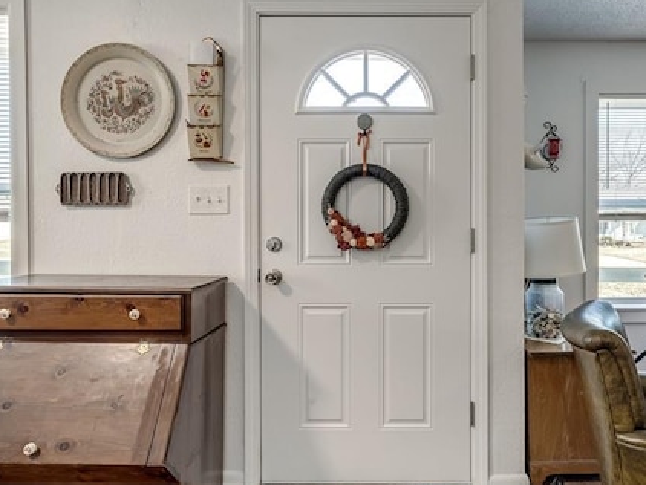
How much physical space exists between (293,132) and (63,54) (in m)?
1.07

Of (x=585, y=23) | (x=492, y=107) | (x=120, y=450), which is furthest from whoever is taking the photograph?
(x=585, y=23)

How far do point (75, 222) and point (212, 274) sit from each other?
0.64m

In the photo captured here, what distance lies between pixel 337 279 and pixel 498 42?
127 centimetres

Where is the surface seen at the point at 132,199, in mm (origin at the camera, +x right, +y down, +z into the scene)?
(-827, -190, 2406)

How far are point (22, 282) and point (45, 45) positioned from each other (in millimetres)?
1065

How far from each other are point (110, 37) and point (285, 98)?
81 cm

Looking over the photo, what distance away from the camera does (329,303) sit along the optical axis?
2.32 m

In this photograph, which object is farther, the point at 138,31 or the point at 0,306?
the point at 138,31

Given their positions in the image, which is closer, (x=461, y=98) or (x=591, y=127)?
(x=461, y=98)

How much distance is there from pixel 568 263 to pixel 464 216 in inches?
24.7

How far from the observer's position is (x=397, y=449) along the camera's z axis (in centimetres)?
229

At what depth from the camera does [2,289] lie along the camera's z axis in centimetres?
201

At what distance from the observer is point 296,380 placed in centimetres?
234

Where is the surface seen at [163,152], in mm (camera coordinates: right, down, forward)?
(-694, -400, 2389)

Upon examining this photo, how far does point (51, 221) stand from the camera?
244 centimetres

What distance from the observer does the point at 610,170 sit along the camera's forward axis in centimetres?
345

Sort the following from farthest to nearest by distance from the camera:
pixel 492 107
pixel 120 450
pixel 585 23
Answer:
pixel 585 23 → pixel 492 107 → pixel 120 450

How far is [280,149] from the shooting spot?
234 centimetres

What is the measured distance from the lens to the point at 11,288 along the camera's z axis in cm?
200

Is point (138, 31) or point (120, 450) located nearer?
point (120, 450)

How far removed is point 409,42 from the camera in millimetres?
2259

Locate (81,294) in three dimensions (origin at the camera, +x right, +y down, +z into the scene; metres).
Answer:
(-0.85, 0.18, 1.97)
